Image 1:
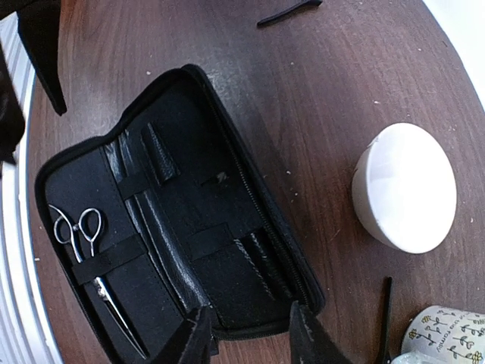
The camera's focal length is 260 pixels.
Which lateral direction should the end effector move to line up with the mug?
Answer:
Right.
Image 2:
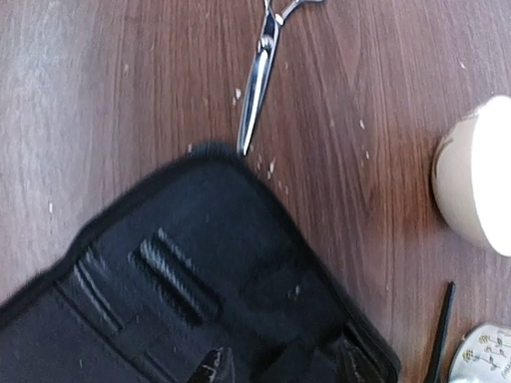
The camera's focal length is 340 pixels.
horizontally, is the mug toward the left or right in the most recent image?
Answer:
Right.
